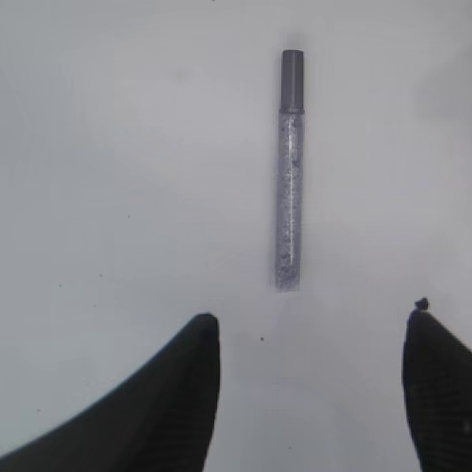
Prompt: Is the slim silver glitter pen near column 289, row 168 small enough across to fit a 3 centimetres opening? Write 1 for yes and 0 for no.
Response: 1

Prompt: how long is the thing, the slim silver glitter pen near column 289, row 168
Response: 12.9 centimetres.

